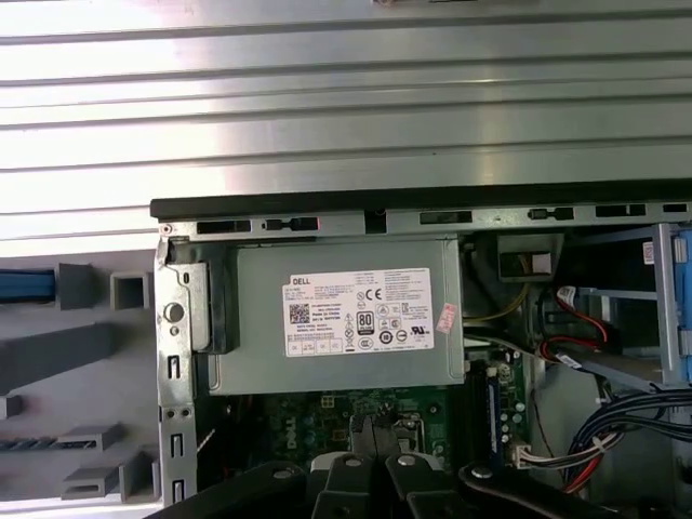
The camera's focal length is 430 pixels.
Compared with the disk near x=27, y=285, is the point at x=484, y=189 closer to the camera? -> Yes
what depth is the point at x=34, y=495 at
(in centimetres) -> 36.2 cm
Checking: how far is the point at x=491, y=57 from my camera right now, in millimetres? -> 388 mm
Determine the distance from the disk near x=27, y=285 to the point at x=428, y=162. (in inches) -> 13.1 in
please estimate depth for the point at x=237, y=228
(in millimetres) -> 213 mm
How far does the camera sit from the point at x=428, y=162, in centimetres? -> 38.5 cm
